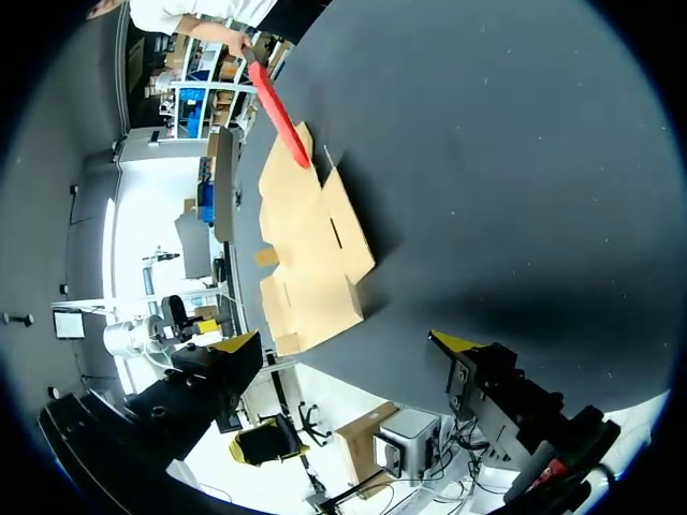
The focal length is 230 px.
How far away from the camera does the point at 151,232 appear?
2.492m

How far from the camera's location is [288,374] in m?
2.829

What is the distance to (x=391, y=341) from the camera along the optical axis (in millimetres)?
206

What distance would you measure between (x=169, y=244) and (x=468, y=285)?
3741 mm

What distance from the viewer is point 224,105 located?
2.304 m

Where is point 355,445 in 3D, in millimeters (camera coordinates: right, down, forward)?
(53, 1032, 928)

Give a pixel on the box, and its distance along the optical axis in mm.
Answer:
(305, 247), 322 mm

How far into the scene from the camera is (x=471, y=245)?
13.8cm

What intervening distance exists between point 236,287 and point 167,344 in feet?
3.513

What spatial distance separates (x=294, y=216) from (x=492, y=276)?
290 mm

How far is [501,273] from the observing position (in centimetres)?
12.2

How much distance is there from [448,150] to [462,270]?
0.090 m

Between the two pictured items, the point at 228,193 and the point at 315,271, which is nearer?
the point at 315,271

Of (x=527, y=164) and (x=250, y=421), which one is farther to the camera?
(x=250, y=421)

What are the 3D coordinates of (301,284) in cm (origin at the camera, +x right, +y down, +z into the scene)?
(-7.0, 4.1, 34.7)

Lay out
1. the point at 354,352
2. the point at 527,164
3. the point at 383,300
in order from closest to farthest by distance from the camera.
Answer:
the point at 527,164 < the point at 383,300 < the point at 354,352

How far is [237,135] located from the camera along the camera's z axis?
2158 mm

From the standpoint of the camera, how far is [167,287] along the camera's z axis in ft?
7.756
